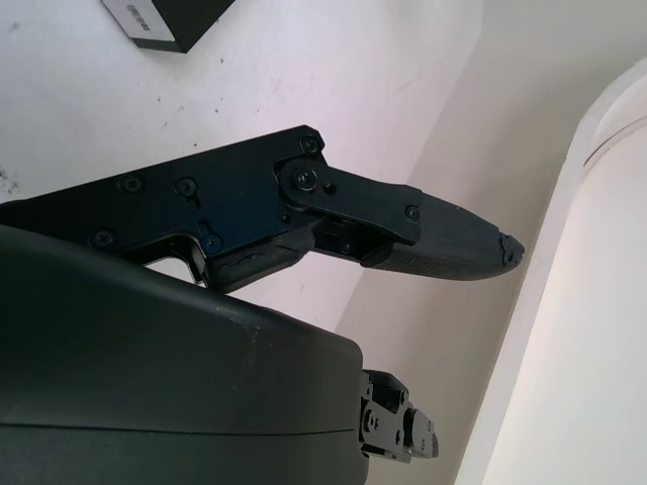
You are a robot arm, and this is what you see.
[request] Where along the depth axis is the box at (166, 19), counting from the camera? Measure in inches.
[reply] 7.7 inches
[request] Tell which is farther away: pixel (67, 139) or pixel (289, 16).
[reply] pixel (289, 16)
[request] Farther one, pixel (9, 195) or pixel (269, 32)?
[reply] pixel (269, 32)
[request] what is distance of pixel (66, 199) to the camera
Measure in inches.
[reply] 2.7 inches
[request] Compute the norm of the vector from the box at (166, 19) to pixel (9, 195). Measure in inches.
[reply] 4.6 inches
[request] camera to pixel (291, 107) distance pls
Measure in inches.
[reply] 13.9 inches
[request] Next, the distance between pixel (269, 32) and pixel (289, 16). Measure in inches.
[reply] 1.2 inches
